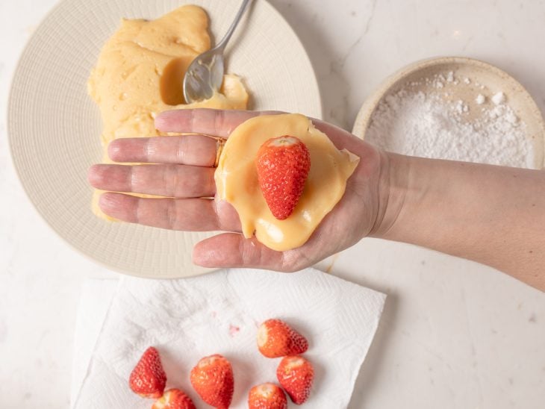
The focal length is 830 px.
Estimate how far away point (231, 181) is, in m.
0.53
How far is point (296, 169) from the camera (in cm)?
50.2
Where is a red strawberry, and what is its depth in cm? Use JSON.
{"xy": [282, 173], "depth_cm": 50.2}
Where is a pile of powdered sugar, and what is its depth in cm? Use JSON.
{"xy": [450, 126], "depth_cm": 63.9}
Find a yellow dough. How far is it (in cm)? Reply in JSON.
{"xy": [151, 75], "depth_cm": 63.2}
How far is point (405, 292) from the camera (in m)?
0.67
